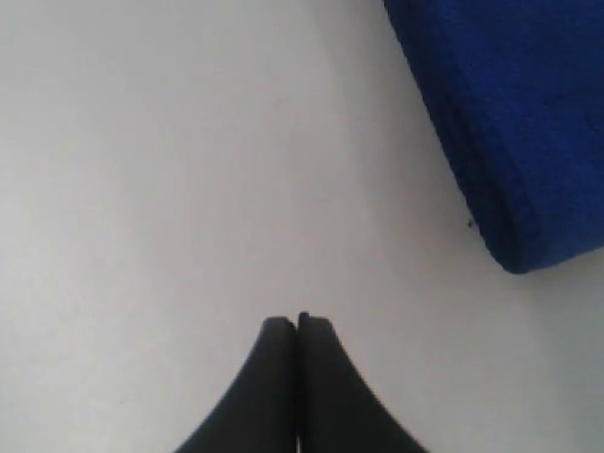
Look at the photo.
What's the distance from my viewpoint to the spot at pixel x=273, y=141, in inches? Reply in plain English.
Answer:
Looking through the camera, the spot at pixel x=273, y=141 is about 7 in away.
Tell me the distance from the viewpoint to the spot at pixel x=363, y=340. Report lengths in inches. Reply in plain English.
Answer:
Seen from the camera, the spot at pixel x=363, y=340 lies at a depth of 8 in.
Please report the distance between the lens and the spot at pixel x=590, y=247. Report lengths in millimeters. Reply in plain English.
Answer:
The range from the camera to the spot at pixel x=590, y=247 is 171 mm.
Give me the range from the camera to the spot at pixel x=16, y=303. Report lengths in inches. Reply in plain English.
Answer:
The spot at pixel x=16, y=303 appears at a camera distance of 7 in.
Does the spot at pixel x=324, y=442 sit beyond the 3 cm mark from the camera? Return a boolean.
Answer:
true
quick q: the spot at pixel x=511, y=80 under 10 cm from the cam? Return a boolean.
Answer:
false
